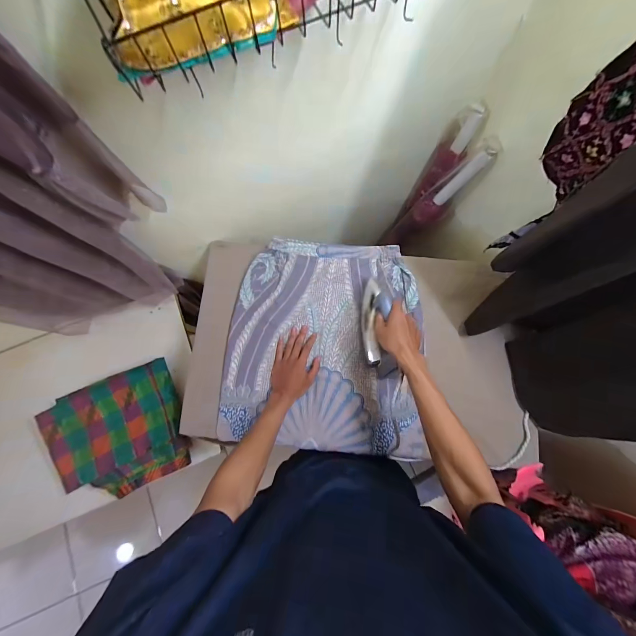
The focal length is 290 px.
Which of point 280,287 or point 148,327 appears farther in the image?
point 148,327

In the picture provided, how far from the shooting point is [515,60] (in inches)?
21.74

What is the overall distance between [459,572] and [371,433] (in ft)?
1.15

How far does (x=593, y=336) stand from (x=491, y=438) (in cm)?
29.2

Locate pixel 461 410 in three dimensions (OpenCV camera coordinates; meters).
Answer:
(0.352, 0.228, 0.706)

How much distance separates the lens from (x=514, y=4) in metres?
0.51

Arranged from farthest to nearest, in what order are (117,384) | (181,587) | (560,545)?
(117,384), (560,545), (181,587)

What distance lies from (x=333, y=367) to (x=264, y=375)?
0.523 feet

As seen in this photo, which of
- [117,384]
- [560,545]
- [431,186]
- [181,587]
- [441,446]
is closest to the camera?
[181,587]

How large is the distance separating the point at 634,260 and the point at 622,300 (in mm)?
173

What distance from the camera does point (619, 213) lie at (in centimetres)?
35.6

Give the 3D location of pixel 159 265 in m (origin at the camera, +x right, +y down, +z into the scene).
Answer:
(-0.388, -0.129, 0.704)

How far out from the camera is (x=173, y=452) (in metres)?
0.70

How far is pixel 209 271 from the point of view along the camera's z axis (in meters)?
0.71

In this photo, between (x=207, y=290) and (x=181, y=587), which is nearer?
(x=181, y=587)

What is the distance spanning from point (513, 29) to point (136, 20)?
64.5 cm

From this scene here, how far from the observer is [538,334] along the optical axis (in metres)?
0.62

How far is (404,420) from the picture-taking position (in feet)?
2.06

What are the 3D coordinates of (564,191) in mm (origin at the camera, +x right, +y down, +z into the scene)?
(428, -221, 500)

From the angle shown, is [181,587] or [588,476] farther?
[588,476]

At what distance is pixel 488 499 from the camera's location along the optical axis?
370 millimetres

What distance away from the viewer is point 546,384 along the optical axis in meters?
0.60

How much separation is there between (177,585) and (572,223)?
2.052 feet
